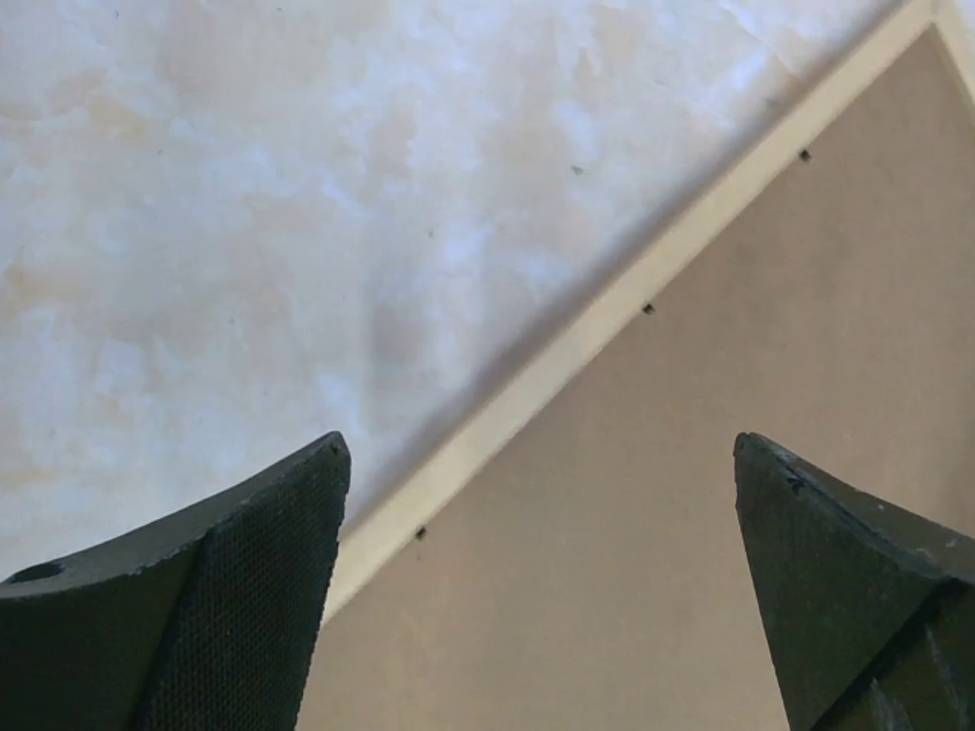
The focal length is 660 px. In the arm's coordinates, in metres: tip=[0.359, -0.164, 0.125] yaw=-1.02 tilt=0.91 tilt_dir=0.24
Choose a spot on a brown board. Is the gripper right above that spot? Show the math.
Brown board: pixel (856, 334)
Where the gripper would land: (438, 412)
Gap right in the picture ≈ 0.199 m
Gap up in the picture ≈ 0.032 m
Picture right, in the arm's axes = (cos(yaw), sin(yaw)) = (cos(-1.02), sin(-1.02)) = (0.523, -0.852)
Picture up, in the arm's axes = (-sin(yaw), cos(yaw)) = (0.852, 0.523)
Move = gap right × picture right + gap up × picture up = 0.199 × (0.523, -0.852) + 0.032 × (0.852, 0.523) = (0.131, -0.153) m
Target = tip + move = (0.359, -0.164) + (0.131, -0.153) = (0.490, -0.317) m
Length of the move = √(0.131² + (-0.153)²) = 0.201 m
Lined up (within 0.02 m)? 0.201 ≥ 0.02, so no
